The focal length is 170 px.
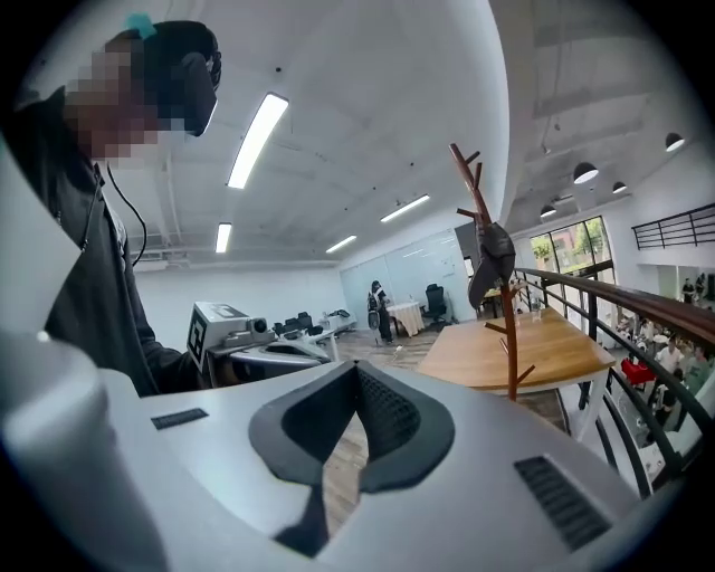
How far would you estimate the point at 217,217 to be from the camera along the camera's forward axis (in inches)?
116.13

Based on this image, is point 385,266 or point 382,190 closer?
point 382,190

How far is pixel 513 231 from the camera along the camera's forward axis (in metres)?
4.24

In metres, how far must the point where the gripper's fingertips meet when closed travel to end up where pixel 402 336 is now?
4.16

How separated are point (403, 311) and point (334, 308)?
2878mm

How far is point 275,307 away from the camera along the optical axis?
15.232ft

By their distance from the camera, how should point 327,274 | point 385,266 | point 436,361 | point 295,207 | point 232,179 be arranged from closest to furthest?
point 436,361 < point 232,179 < point 295,207 < point 385,266 < point 327,274

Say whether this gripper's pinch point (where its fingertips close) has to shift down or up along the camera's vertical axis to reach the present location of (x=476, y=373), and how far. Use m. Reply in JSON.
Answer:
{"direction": "down", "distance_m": 0.378}

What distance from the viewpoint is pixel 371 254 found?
210.01 inches

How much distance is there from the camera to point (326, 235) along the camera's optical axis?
5.54 meters

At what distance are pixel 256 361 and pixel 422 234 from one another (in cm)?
469.3

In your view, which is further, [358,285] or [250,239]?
[358,285]

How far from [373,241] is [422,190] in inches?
82.56

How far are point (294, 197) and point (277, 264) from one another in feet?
7.03

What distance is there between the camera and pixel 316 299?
18.393ft

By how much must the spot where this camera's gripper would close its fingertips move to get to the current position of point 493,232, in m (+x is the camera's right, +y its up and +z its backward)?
(0.397, 0.199, -0.298)

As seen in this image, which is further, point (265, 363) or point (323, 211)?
point (323, 211)

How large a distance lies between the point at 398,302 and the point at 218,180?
16.261 ft

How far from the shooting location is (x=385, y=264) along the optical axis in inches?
197.46

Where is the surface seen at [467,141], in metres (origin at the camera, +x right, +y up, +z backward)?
(2.075, 2.707, -2.316)

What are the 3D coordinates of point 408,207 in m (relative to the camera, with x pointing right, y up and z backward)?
(1.031, 1.579, -3.265)

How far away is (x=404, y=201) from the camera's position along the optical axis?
14.334ft

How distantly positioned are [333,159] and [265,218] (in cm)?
225.2

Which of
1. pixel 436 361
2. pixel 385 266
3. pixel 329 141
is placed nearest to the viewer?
pixel 436 361

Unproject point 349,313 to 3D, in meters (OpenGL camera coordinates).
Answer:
(-0.344, -1.093, -6.030)

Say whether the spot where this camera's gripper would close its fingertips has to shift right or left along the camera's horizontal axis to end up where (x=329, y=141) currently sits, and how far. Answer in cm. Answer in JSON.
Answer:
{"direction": "left", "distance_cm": 45.9}

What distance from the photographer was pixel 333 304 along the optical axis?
596.6 cm
